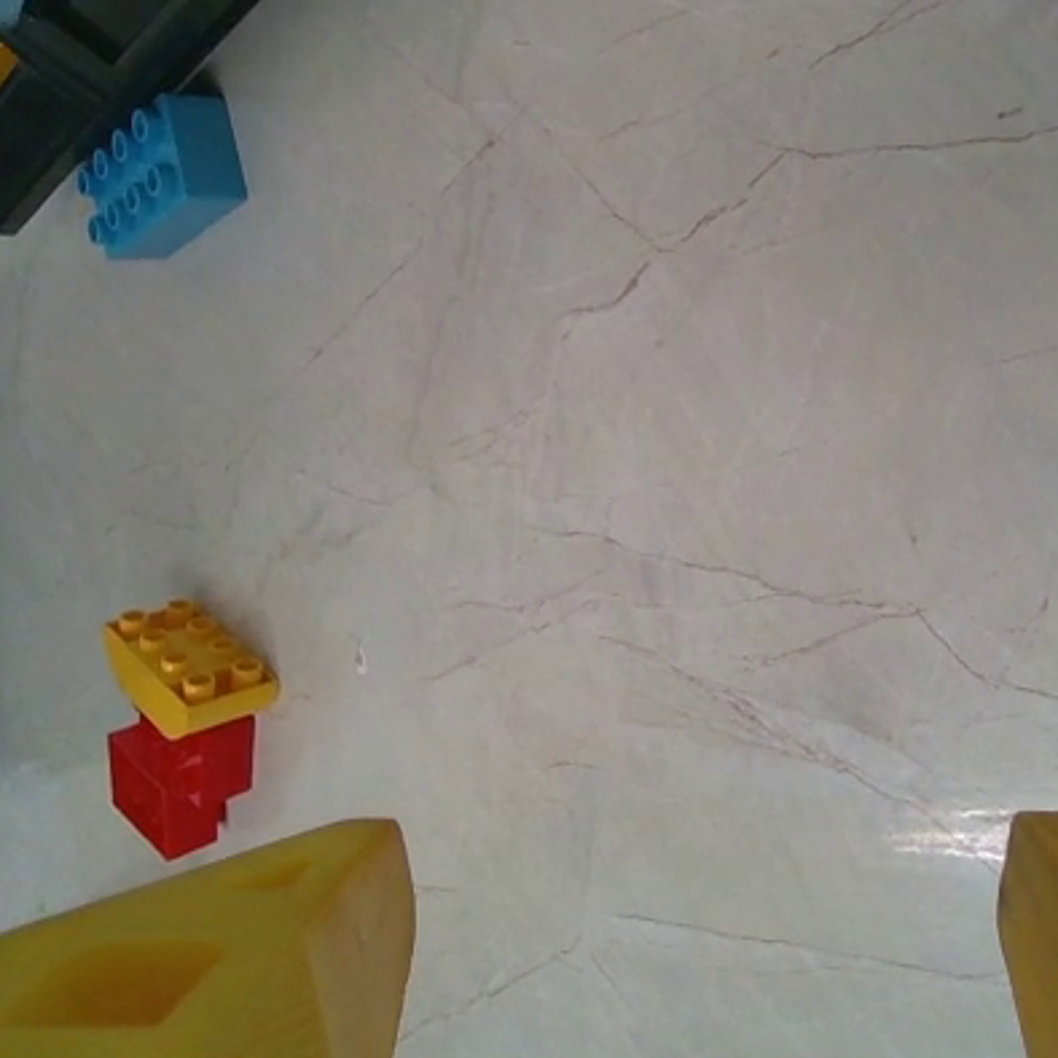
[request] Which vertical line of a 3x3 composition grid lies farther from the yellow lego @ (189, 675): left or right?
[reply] right
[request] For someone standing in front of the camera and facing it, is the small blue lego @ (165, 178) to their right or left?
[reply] right
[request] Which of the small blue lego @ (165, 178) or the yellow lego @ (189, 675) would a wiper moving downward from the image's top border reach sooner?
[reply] the small blue lego
